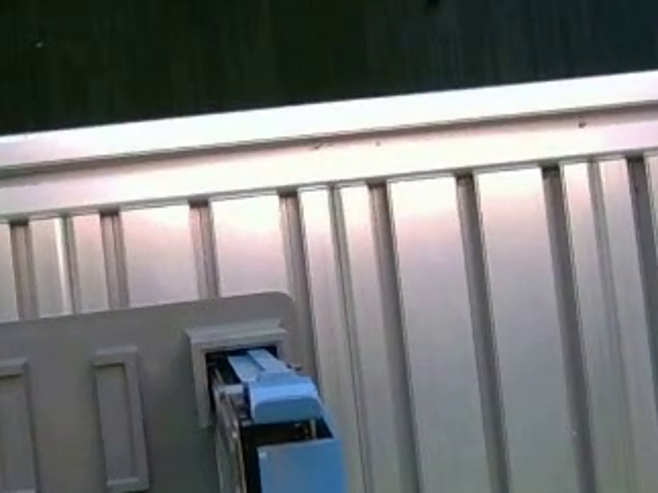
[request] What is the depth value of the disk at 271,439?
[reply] 0.198 m
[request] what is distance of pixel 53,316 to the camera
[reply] 0.331 m
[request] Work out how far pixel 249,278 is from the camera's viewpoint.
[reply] 0.353 m
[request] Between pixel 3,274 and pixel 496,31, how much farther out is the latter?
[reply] 0.921 m
